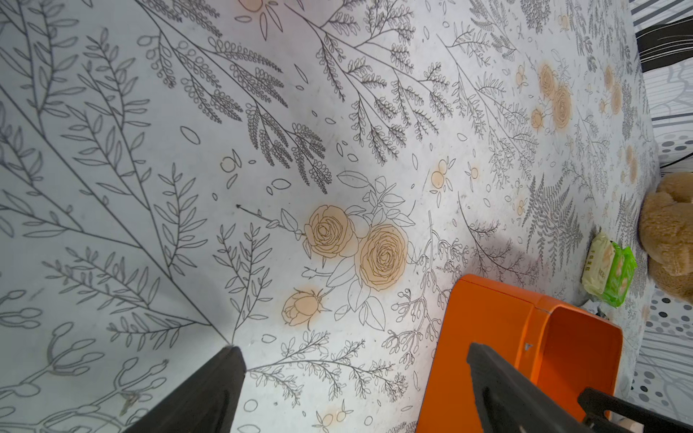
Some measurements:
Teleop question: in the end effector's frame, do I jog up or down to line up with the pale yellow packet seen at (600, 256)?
down
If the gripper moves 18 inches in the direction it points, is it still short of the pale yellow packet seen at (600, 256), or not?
no
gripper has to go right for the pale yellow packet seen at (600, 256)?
yes
